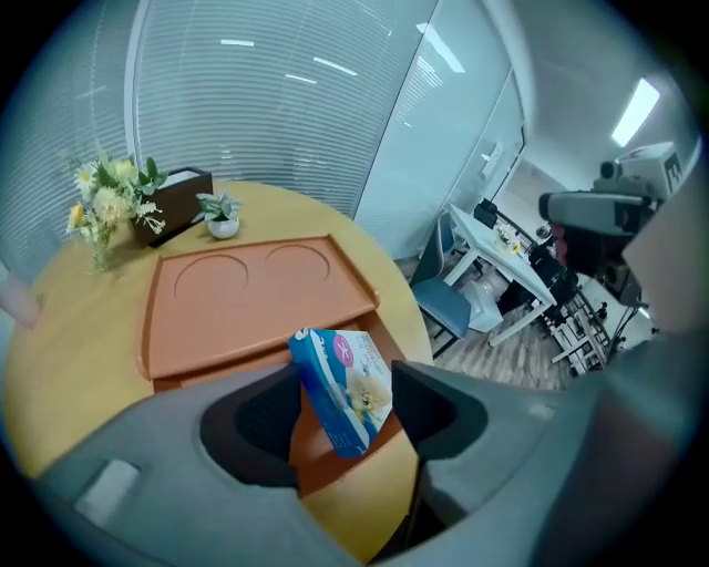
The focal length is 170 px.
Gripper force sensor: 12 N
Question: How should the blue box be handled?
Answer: Grip it gently by its sides so the packaging isn't crushed, and lower it slowly before letting go.

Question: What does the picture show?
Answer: A gripper holds a blue box over an orange-brown container on a round yellow table with flowers and a small potted plant, in a room with glass walls and blinds.

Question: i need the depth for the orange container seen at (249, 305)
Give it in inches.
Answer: 6.0

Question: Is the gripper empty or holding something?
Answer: Holding something

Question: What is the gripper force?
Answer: The gripper force sensor reads 12 N.

